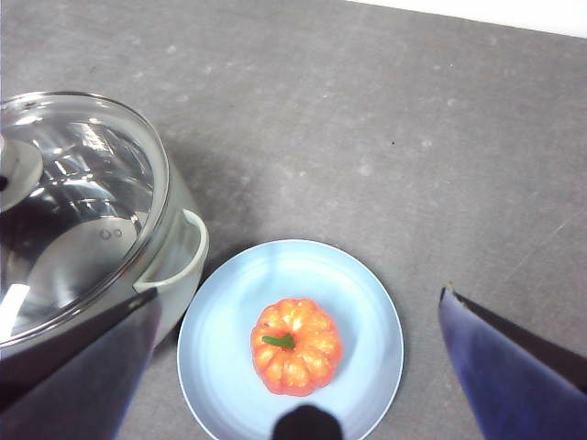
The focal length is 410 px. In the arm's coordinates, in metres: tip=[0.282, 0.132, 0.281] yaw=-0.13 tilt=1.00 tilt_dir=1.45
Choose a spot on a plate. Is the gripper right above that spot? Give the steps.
Plate: at (367, 320)
Where the gripper would land: (301, 436)
Gap right in the image ≈ 0.063 m
Gap up in the image ≈ 0.098 m
Image right, in the arm's axes = (cos(yaw), sin(yaw)) = (cos(-0.13), sin(-0.13)) = (0.992, -0.130)
Image up, in the arm's axes = (-sin(yaw), cos(yaw)) = (0.130, 0.992)
Move = gap right × image right + gap up × image up = 0.063 × (0.992, -0.130) + 0.098 × (0.130, 0.992) = (0.075, 0.089) m
New position = tip + move = (0.282, 0.132) + (0.075, 0.089) = (0.357, 0.221) m
Distance to move = √(0.075² + 0.089²) = 0.116 m
Lined up (within 0.02 m)? 0.116 ≥ 0.02, so no
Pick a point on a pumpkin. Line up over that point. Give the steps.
Pumpkin: at (295, 346)
Where the gripper would land: (301, 436)
Gap right in the image ≈ -0.005 m
Gap up in the image ≈ 0.056 m
Image right, in the arm's axes = (cos(yaw), sin(yaw)) = (cos(-0.13), sin(-0.13)) = (0.992, -0.130)
Image up, in the arm's axes = (-sin(yaw), cos(yaw)) = (0.130, 0.992)
Move = gap right × image right + gap up × image up = -0.005 × (0.992, -0.130) + 0.056 × (0.130, 0.992) = (0.002, 0.056) m
New position = tip + move = (0.282, 0.132) + (0.002, 0.056) = (0.284, 0.188) m
Distance to move = √(0.002² + 0.056²) = 0.056 m
Lined up before moving (within 0.02 m)? 0.056 ≥ 0.02, so no
